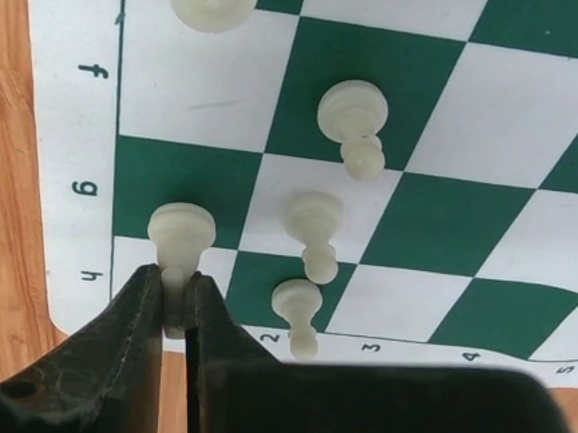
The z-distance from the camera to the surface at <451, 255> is 18.1 cm.
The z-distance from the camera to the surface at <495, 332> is 21.1 cm.
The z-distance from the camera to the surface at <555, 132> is 15.1 cm.
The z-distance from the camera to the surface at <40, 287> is 17.9 cm.
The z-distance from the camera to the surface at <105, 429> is 5.5 cm.
